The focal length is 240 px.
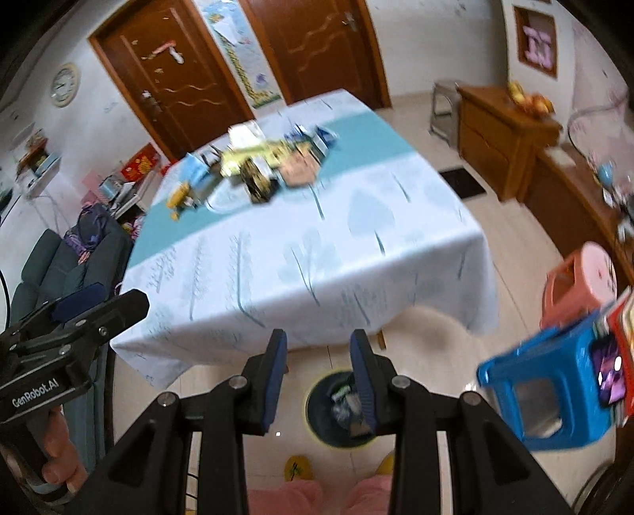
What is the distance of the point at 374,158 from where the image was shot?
14.24 inches

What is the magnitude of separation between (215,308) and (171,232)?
0.865ft

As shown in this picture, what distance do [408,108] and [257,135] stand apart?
6.438ft

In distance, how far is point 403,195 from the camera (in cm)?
30.1

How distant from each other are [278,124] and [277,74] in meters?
1.49

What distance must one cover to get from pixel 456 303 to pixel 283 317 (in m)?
0.28

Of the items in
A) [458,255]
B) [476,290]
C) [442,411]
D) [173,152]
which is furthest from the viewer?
[173,152]

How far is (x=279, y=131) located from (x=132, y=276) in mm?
495

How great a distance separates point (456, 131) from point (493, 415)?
168.2 centimetres

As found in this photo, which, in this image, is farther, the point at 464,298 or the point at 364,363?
the point at 464,298

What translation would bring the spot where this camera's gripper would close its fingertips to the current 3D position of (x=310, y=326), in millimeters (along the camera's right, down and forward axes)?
(-12, 41, 216)

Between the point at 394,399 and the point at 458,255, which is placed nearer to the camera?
the point at 394,399

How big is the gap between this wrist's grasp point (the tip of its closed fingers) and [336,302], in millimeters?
171

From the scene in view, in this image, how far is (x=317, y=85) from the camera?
1713 mm

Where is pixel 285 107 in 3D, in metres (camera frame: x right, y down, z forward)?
(-0.279, -1.412, 1.709)

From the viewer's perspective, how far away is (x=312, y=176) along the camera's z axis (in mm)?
355

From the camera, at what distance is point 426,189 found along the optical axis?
294 millimetres

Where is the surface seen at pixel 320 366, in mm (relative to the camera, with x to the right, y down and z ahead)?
(10, 354, 870)

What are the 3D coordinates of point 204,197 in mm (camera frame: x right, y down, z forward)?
(-237, -158, 450)

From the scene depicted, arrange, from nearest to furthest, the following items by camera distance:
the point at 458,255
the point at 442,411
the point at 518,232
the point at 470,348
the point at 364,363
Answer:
the point at 442,411, the point at 364,363, the point at 458,255, the point at 470,348, the point at 518,232

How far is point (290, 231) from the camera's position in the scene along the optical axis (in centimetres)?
32.7

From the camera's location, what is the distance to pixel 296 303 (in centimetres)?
29.0

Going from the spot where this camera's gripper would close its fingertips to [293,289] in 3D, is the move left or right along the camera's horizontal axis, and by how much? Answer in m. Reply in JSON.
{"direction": "left", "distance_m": 0.030}

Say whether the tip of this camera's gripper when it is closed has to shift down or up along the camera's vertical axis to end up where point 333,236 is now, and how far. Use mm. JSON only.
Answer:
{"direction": "up", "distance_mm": 82}

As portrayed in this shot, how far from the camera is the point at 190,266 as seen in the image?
14.30 inches

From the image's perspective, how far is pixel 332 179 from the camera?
36.2 centimetres

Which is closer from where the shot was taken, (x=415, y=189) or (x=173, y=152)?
(x=415, y=189)
